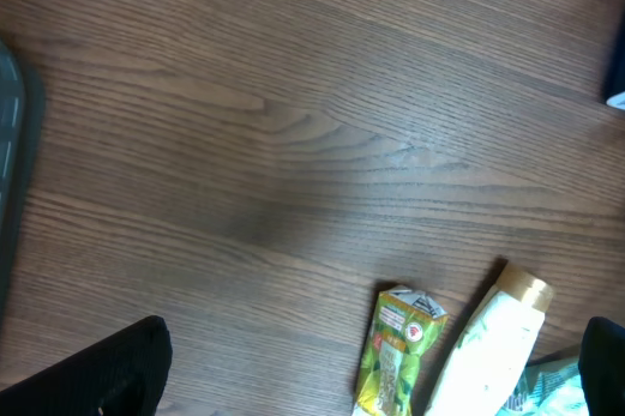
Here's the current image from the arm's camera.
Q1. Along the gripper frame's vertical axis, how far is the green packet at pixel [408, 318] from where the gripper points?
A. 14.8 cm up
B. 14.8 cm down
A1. B

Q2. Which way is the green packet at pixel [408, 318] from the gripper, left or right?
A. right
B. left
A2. A

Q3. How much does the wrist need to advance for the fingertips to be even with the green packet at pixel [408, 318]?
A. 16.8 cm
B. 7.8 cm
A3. A

